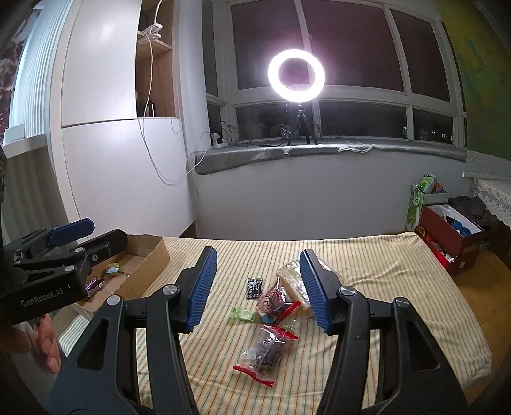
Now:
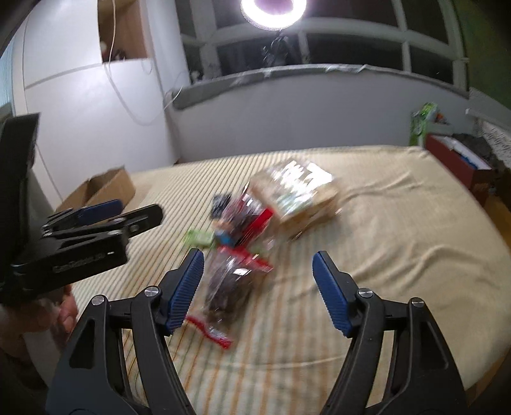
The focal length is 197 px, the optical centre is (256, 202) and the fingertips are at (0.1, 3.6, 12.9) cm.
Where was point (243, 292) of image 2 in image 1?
[281, 353]
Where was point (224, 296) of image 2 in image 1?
[269, 356]
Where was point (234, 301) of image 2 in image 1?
[276, 359]
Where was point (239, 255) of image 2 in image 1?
[276, 331]
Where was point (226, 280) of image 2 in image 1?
[271, 347]
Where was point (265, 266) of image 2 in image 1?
[292, 337]
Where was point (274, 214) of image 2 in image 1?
[300, 303]
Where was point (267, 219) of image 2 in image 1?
[295, 307]
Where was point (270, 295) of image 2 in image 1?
[296, 355]
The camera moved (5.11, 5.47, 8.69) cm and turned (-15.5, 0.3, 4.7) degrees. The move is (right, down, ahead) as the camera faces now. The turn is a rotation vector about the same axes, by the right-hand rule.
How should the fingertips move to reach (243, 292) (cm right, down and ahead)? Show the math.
In image 1: (281, 353)
Lens distortion: too large to triangulate
Estimated depth: about 13.8 cm
Right of the camera: about -1.0 cm
Down from the camera: about 6.8 cm
From the fingertips = (right, down, depth) - fingertips = (-1.0, 6.8, 13.8) - (0.1, 3.6, 12.9) = (-1.1, 3.2, 0.9) cm
Between the fingers? no
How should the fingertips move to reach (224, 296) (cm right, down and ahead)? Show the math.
In image 1: (269, 356)
Lens distortion: too large to triangulate
Estimated depth: about 12.9 cm
Right of the camera: about -2.3 cm
Down from the camera: about 6.8 cm
From the fingertips = (right, down, depth) - fingertips = (-2.3, 6.8, 12.9) - (0.1, 3.6, 12.9) = (-2.4, 3.2, 0.0) cm
Between the fingers? no
